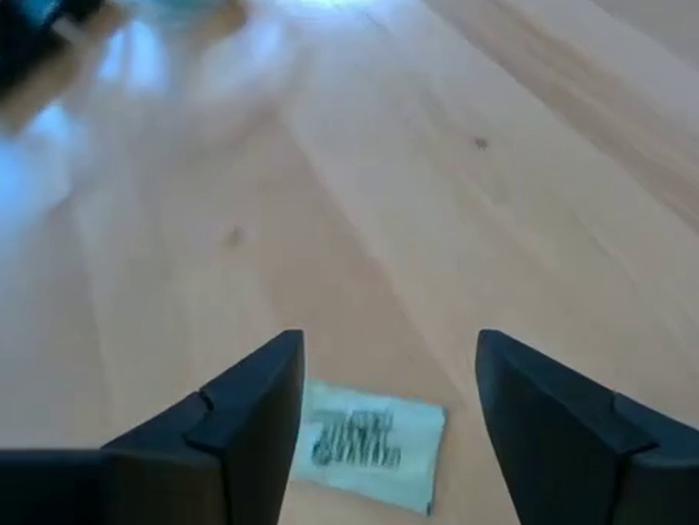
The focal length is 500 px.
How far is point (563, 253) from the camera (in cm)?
17.9
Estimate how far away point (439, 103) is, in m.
0.236
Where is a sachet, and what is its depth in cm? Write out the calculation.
Pixel: (367, 444)
Endpoints: (359, 495), (379, 395)
Span in pixels = √((379 - 359)² + (495 - 395)²) = 102 px
True span ≈ 3.5 cm
Distance from the camera = focal length · true span / span in pixels = 500 · 3.5 / 102 = 17.2 cm
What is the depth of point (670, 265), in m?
0.163
